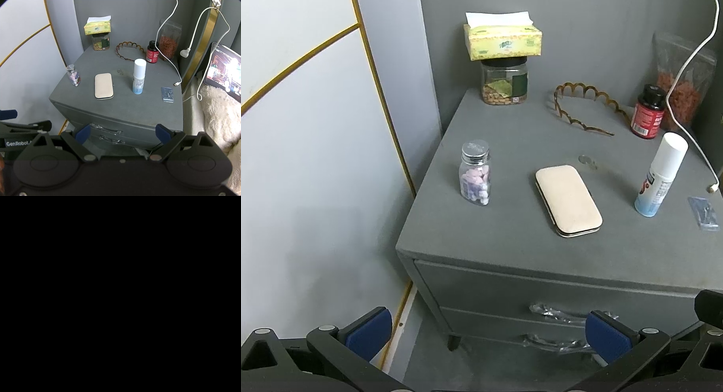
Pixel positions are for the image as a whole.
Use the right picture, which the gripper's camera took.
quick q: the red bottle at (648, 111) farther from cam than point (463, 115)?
no

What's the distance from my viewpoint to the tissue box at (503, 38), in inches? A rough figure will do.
18 in

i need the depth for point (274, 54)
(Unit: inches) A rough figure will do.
12 in

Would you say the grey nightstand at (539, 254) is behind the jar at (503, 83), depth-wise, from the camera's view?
no

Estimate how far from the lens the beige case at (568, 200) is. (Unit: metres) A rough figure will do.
0.36 m

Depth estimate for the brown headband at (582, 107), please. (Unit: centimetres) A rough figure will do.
52 cm

